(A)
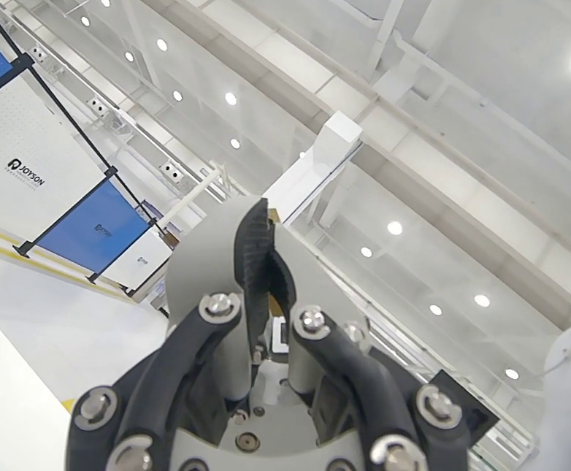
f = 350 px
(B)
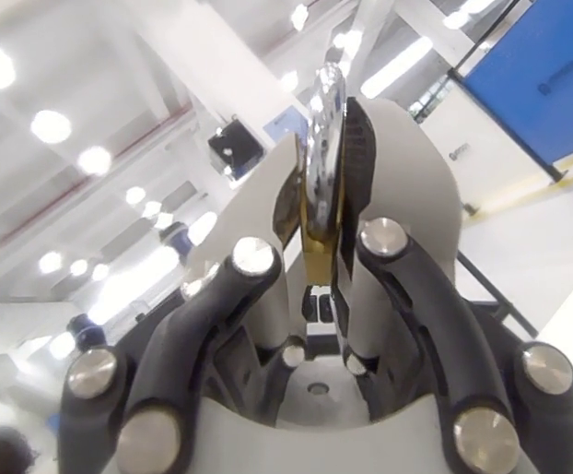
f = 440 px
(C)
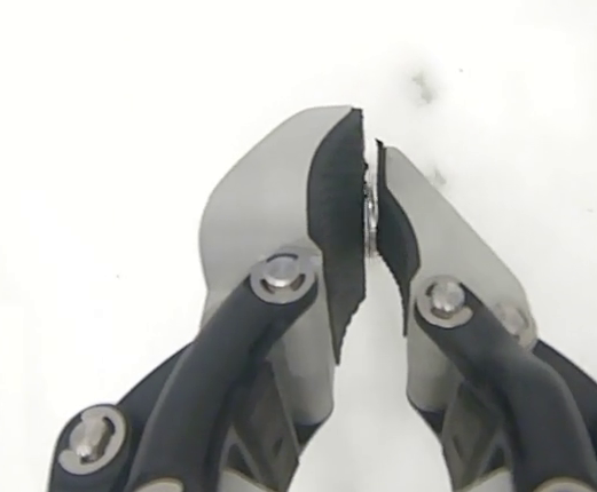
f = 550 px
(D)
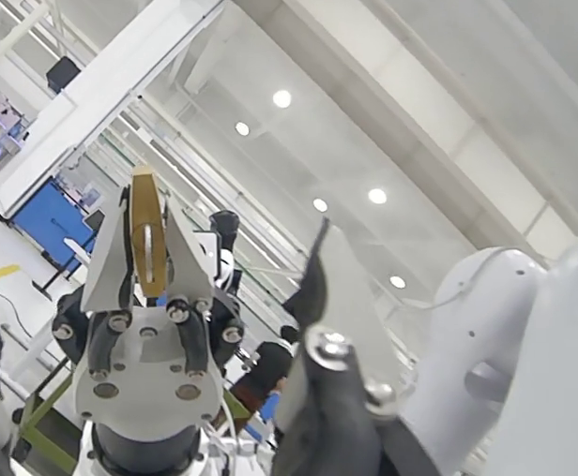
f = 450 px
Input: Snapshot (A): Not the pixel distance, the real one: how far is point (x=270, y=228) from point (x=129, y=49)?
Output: 27.1 feet
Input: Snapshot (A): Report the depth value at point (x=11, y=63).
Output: 5.9 feet
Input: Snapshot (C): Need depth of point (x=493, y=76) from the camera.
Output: 0.5 feet
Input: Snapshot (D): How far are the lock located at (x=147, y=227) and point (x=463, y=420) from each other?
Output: 1.3 feet
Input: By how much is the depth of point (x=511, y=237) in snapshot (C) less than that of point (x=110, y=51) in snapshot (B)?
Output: 13.0 feet
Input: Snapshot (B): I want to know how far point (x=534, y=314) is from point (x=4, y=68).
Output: 13.5 feet
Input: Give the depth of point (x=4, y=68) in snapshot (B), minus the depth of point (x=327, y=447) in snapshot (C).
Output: 11.0 feet
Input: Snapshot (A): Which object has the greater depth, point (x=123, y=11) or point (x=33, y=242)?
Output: point (x=123, y=11)
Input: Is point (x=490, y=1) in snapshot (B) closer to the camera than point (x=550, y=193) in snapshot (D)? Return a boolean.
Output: true
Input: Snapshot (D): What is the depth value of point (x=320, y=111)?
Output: 22.1 feet
